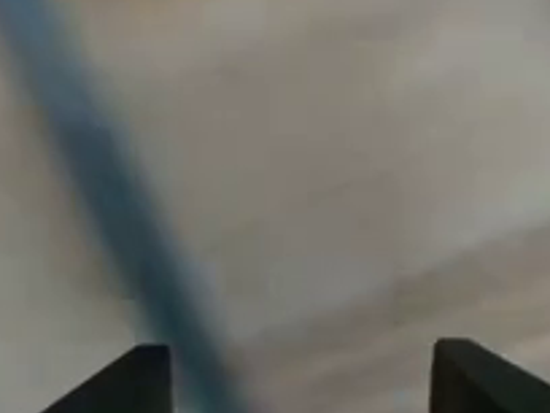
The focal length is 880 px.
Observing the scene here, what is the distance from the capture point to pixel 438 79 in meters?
0.110

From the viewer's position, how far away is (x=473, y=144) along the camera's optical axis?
112 mm

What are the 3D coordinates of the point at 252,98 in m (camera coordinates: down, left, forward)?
(-0.013, 0.003, 0.110)

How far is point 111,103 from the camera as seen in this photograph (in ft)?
0.358

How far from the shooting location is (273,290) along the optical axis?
0.117 m

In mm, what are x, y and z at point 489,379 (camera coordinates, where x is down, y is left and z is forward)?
(18, -22, 93)

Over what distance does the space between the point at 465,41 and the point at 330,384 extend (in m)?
0.049

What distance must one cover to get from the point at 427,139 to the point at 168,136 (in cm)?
3.3

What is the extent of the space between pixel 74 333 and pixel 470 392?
0.054m

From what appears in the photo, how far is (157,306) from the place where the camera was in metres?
0.117

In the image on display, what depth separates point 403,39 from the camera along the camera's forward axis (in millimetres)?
108

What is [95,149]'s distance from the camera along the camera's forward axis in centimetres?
11.1

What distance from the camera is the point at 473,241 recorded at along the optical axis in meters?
0.116

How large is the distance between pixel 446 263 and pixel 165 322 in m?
0.038

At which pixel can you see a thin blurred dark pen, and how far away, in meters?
(165, 322), 0.117 meters
